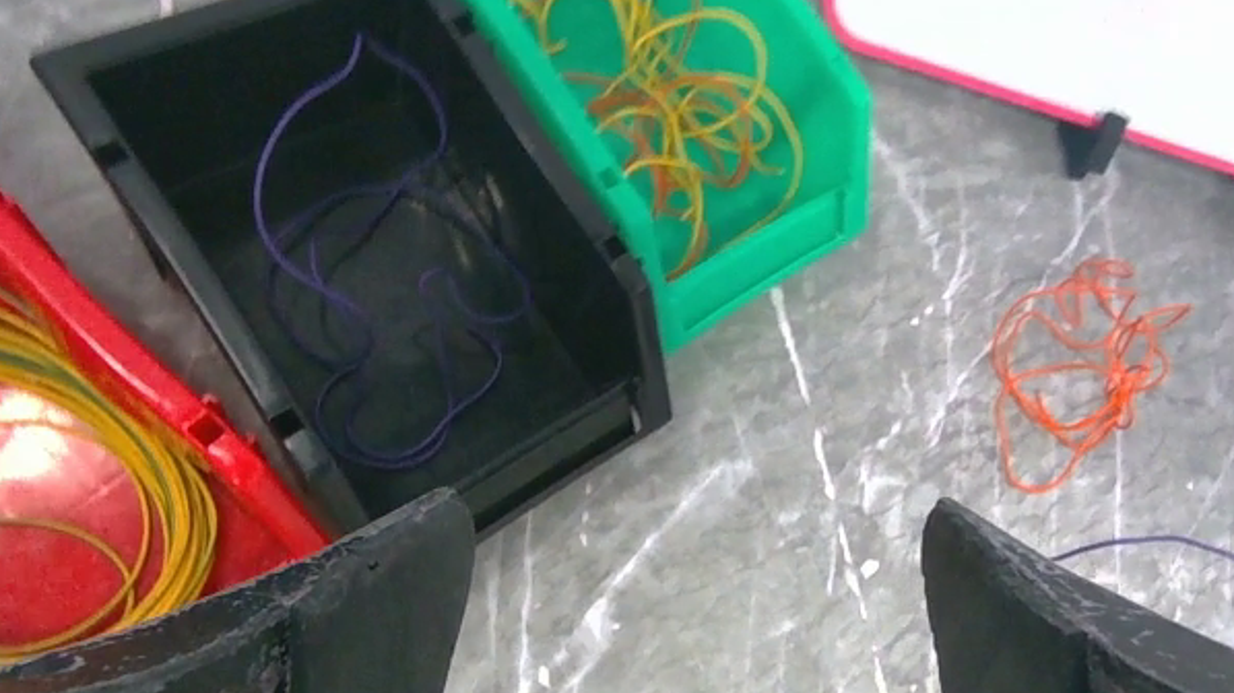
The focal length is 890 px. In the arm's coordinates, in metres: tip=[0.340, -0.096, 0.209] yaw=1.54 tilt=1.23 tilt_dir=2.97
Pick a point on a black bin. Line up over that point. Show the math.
Black bin: pixel (426, 298)
Going straight down, the gripper lands at: (517, 609)
Error right in the picture: about -0.046 m
Error up in the picture: about 0.116 m
Picture right, in the arm's axes = (cos(yaw), sin(yaw)) = (cos(1.54), sin(1.54)) = (0.031, 1.000)
Picture up, in the arm's axes = (-sin(yaw), cos(yaw)) = (-1.000, 0.031)
Move = error right * picture right + error up * picture up = -0.046 * (0.031, 1.000) + 0.116 * (-1.000, 0.031) = (-0.117, -0.042) m
Goal = tip + move = (0.340, -0.096) + (-0.117, -0.042) = (0.223, -0.138) m
Distance to move = sqrt((-0.117)^2 + (-0.042)^2) = 0.124 m
Lined up before moving (within 0.02 m)? 0.124 >= 0.02, so no
